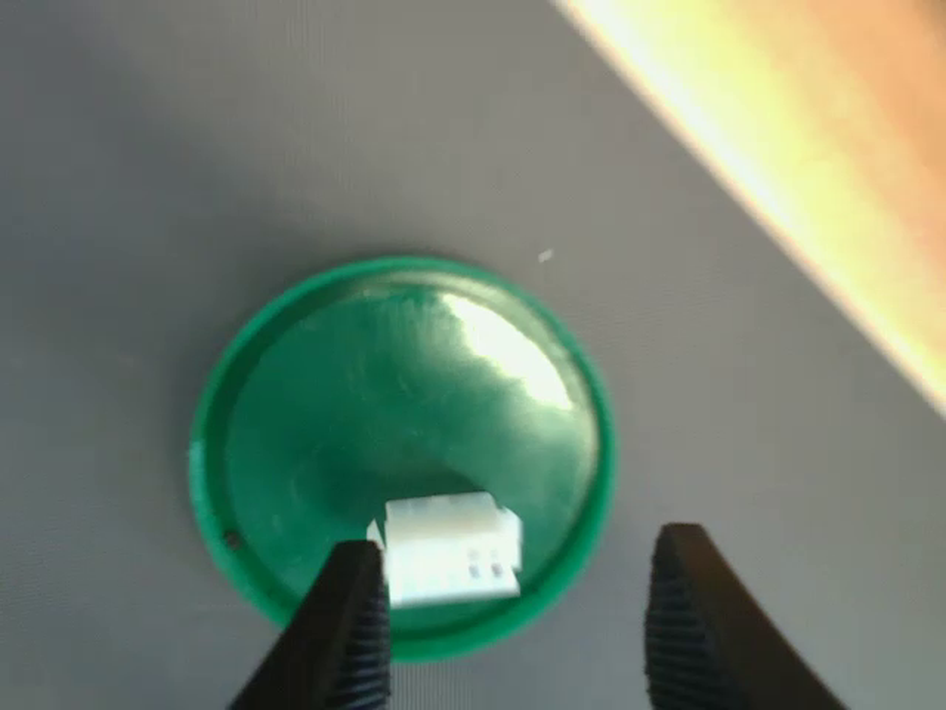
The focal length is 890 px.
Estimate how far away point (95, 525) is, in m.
0.180
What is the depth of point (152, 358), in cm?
17.1
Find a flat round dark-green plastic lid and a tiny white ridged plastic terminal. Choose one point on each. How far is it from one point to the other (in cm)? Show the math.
Flat round dark-green plastic lid: at (297, 400), depth ≈ 17.4 cm
Tiny white ridged plastic terminal: at (442, 550), depth ≈ 16.4 cm
Offset across the image ≈ 3.9 cm
Depth offset = 17.4 − 16.4 = 1.0 cm
Distance = √(offset across the image² + depth offset²) = √(3.9² + 1.0²) = 4.0 cm
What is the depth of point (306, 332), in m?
0.170
